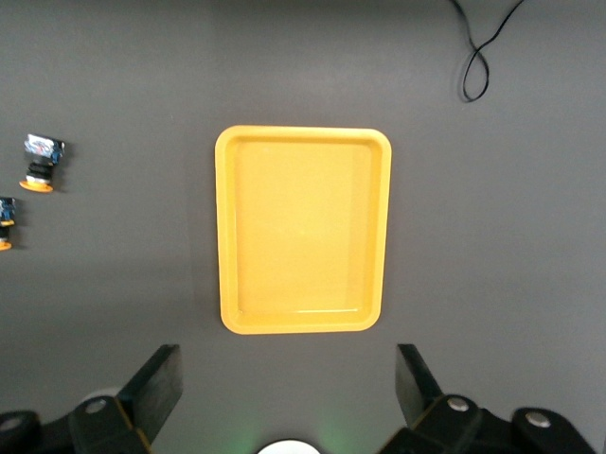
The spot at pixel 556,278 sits 0.672 m from the camera.
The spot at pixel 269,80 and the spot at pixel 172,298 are 0.385 m apart.
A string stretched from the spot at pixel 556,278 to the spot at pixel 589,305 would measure 0.097 m.
